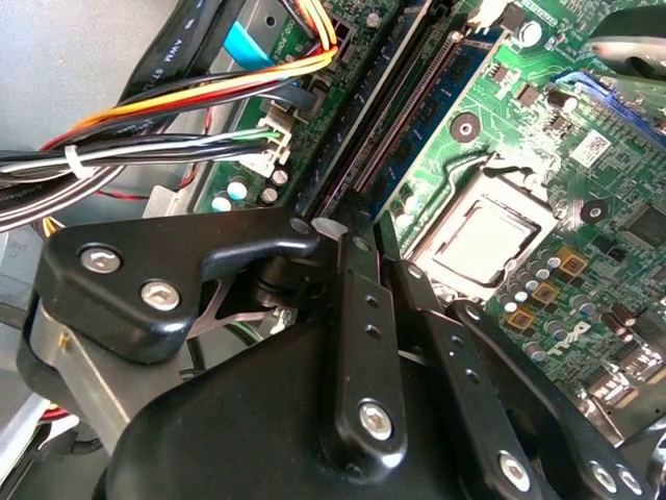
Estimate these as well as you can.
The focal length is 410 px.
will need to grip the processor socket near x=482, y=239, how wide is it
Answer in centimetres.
5.5 cm.
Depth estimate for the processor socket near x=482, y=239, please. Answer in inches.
7.2 in.
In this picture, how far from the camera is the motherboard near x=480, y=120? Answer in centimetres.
16.3 cm.
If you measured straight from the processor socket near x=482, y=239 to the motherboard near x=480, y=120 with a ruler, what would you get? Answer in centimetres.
5.2 cm.
